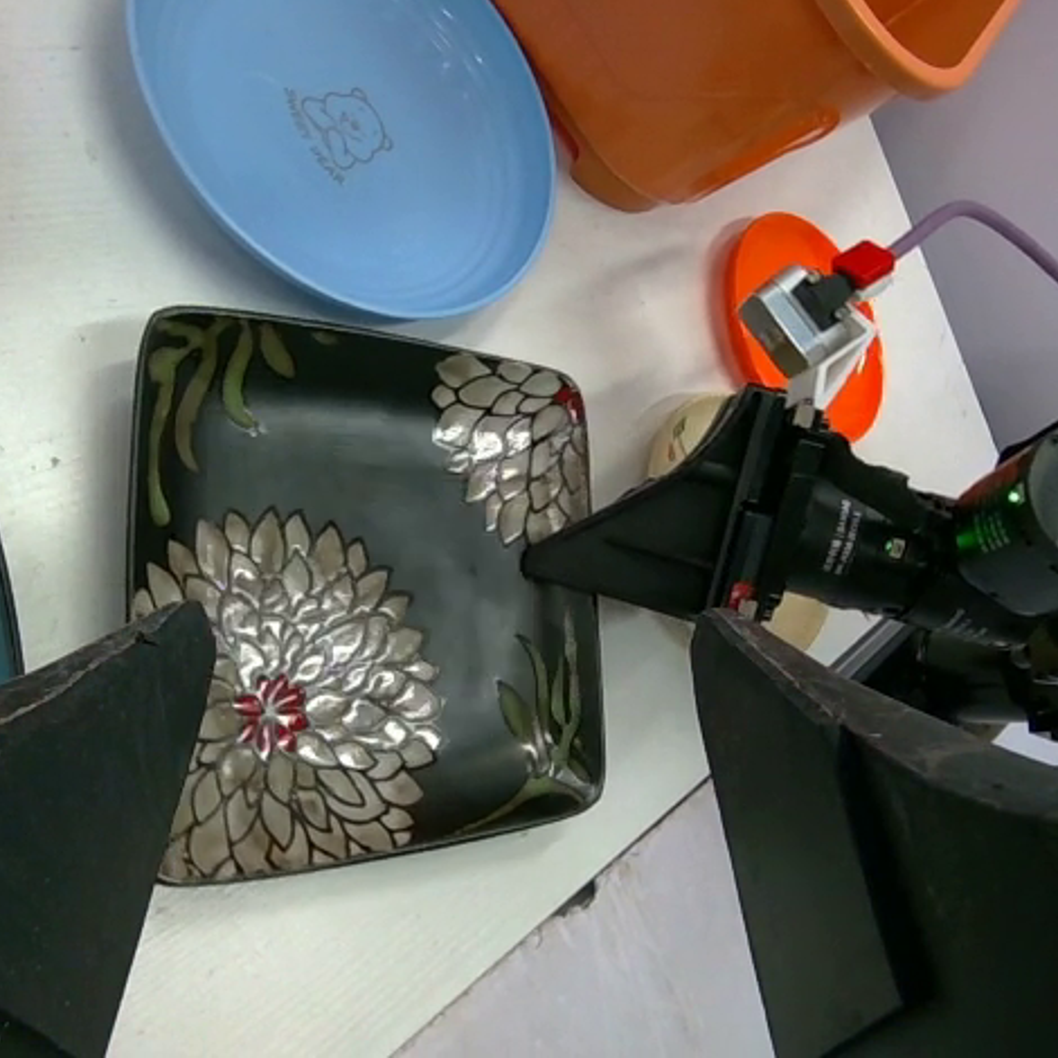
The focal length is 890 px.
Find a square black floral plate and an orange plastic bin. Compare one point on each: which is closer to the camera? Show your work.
Square black floral plate: pixel (343, 489), depth ~ 34.6 cm
Orange plastic bin: pixel (683, 84), depth ~ 39.5 cm
Depths: 34.6 < 39.5
Answer: square black floral plate
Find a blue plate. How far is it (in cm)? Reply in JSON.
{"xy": [356, 122], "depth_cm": 39.0}
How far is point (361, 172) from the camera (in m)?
0.386
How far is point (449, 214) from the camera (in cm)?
40.9
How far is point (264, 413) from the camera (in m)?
0.330
